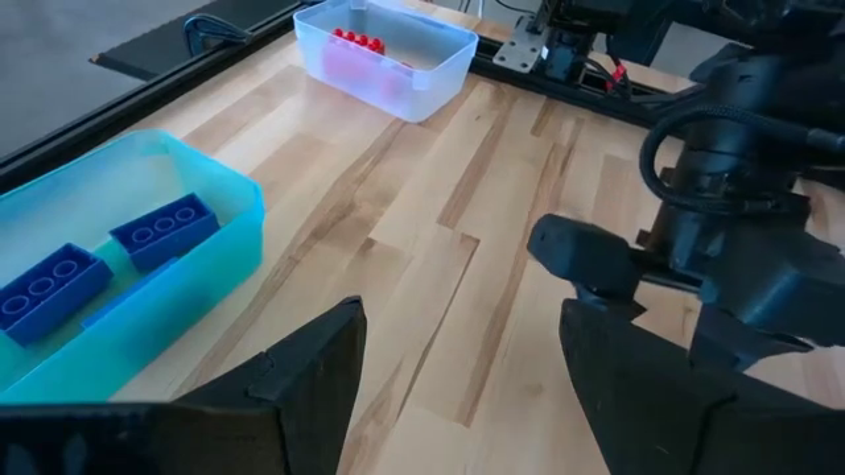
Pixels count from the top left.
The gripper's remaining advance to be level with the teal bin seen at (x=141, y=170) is 9.0 in.
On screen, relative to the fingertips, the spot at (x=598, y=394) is lower.
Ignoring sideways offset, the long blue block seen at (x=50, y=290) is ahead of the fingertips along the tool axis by 5.7 in.
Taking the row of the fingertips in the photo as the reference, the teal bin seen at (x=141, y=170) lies above it.
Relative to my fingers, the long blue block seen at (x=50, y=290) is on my left.
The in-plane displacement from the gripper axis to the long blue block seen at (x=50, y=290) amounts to 9.8 in to the left and 2.6 in down.
